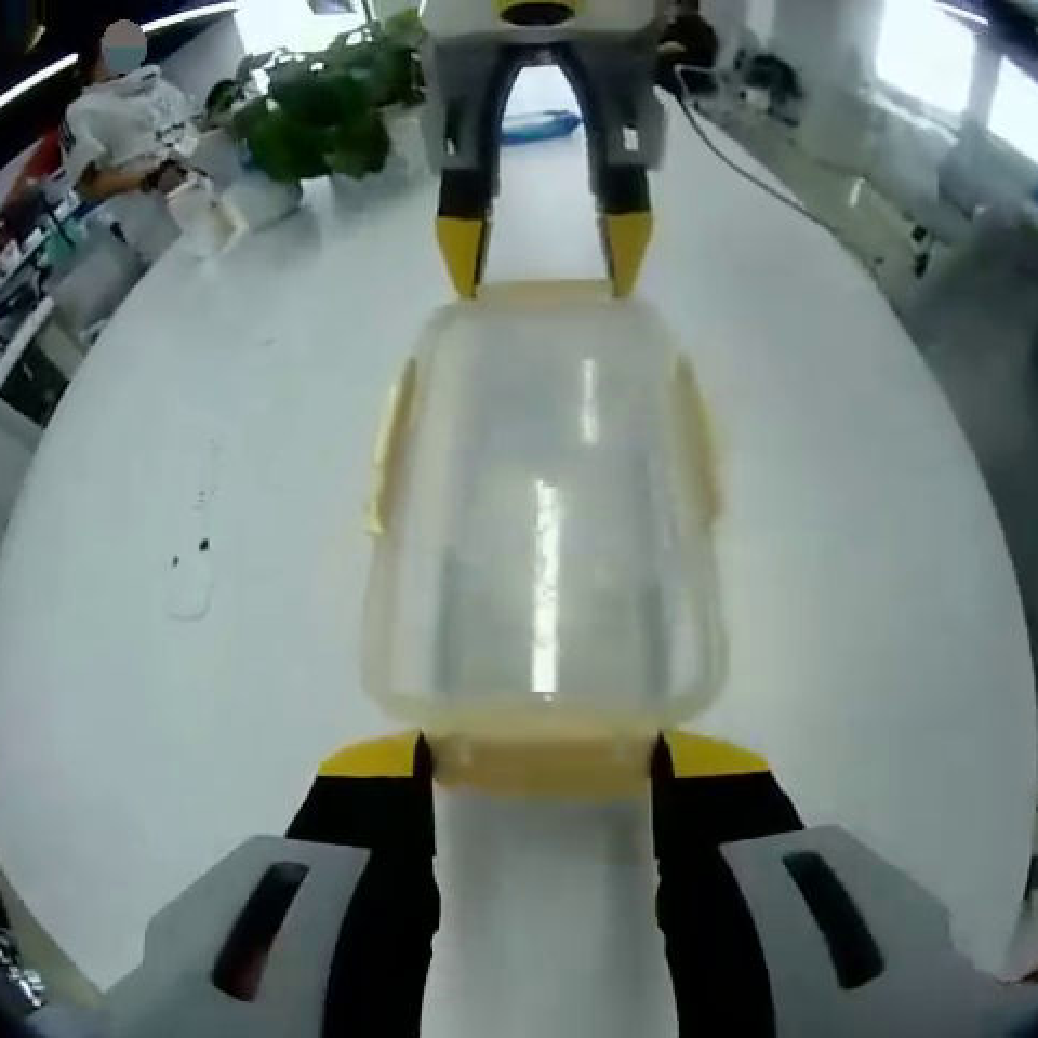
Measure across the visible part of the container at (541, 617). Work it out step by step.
Real size ~ 16.3 cm
Opposite edges: (377, 540), (712, 525)
Size in the image = sqrt((712 - 377)**2 + (540 - 525)**2) = 335 px
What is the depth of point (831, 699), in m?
0.188
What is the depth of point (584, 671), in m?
0.179
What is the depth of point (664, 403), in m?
0.236
